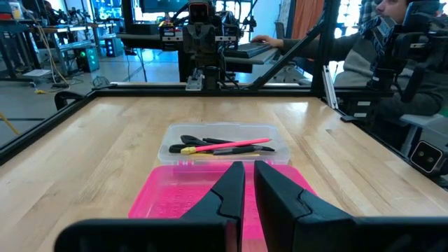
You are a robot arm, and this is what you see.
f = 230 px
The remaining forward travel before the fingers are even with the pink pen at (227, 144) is 0.303 metres.
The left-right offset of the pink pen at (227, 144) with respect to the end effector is 0.007 metres to the left.
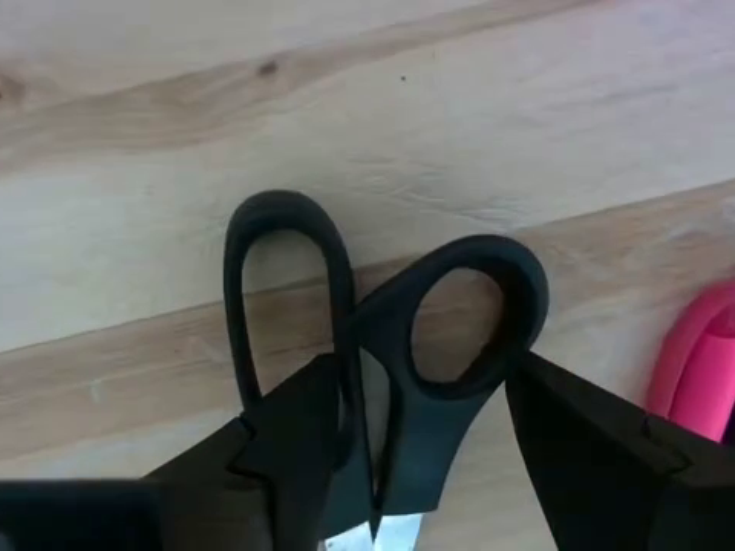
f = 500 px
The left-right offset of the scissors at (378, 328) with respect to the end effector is 0.009 metres to the left.
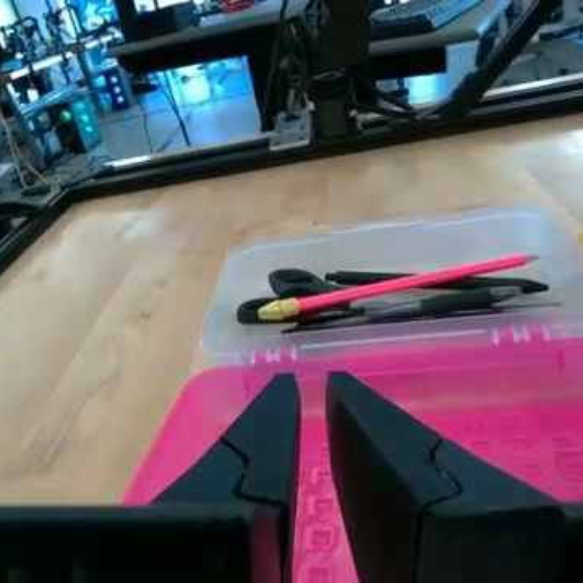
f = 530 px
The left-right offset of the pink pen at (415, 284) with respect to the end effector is 0.092 metres to the right.
